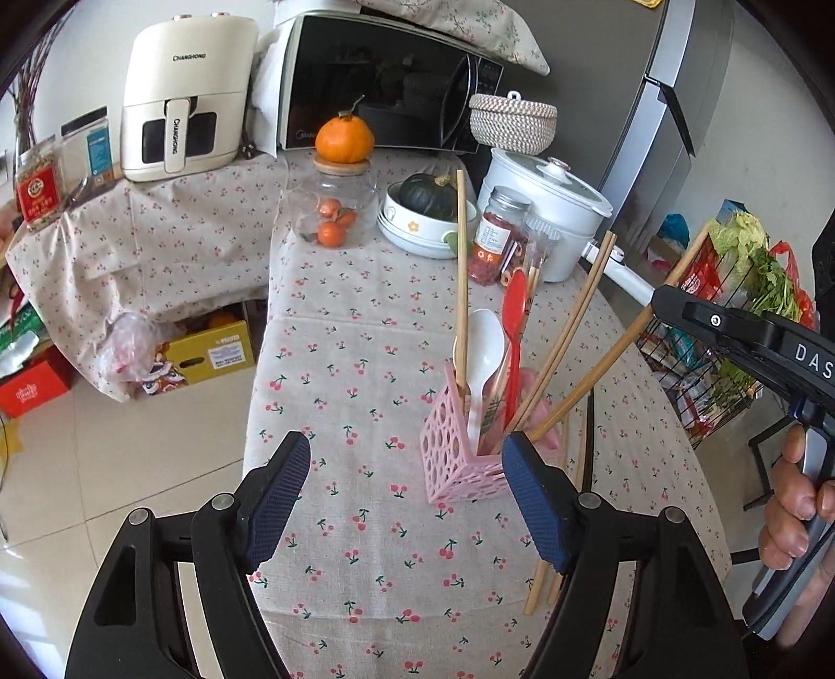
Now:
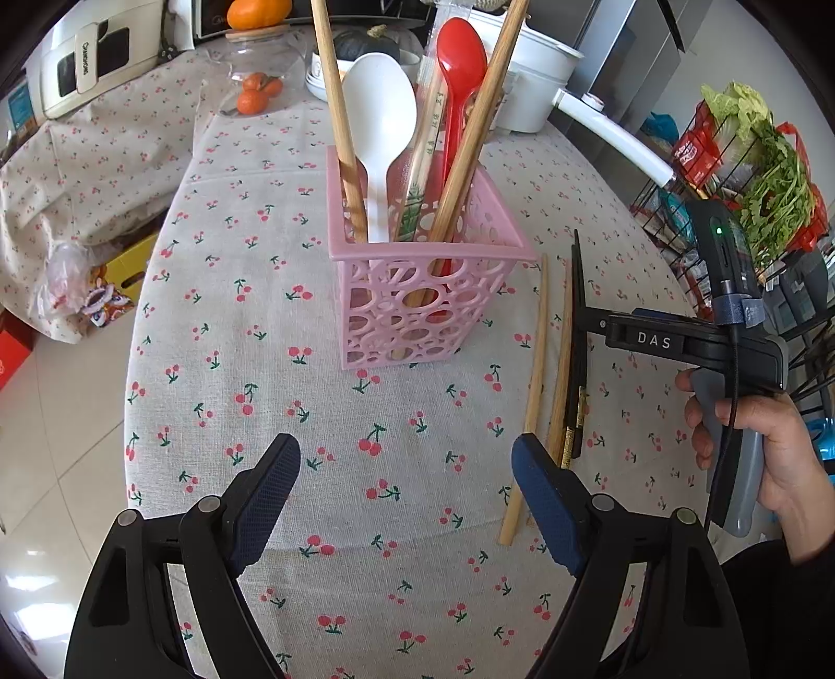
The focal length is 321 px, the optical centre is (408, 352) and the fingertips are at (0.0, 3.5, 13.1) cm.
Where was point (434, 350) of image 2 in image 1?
[491, 492]
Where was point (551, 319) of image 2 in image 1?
[567, 463]
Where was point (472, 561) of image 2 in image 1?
[507, 625]
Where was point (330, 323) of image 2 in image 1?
[418, 468]
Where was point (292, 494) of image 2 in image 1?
[394, 585]
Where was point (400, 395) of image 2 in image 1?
[466, 520]
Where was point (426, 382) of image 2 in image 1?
[483, 512]
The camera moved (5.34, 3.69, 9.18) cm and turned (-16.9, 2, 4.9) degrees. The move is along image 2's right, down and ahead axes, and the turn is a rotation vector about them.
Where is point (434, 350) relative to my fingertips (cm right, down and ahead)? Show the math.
Same point in image 1: (491, 492)
Lens distortion: too large to triangulate
Depth: about 18.7 cm
Right of the camera = (x - centre x) * depth / focal length = (434 - 408) * 18.7 / 321 = 1.5 cm
Down from the camera = (y - centre y) * depth / focal length = (350 - 352) * 18.7 / 321 = -0.1 cm
From the fingertips = (right, down, depth) - fingertips = (1.5, -0.1, 18.7) - (0.0, 3.5, 13.1) = (1.5, -3.6, 5.6) cm
Would the fingertips close on that exact spot? no
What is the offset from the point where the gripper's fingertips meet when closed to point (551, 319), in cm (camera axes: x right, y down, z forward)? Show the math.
Same point in image 1: (567, 463)
Lens distortion: too large to triangulate
Depth: about 23.4 cm
Right of the camera: about 11.3 cm
Down from the camera: about -2.6 cm
From the fingertips = (right, down, depth) - fingertips = (11.3, -2.6, 23.4) - (0.0, 3.5, 13.1) = (11.3, -6.1, 10.3) cm
Would the fingertips close on that exact spot? no
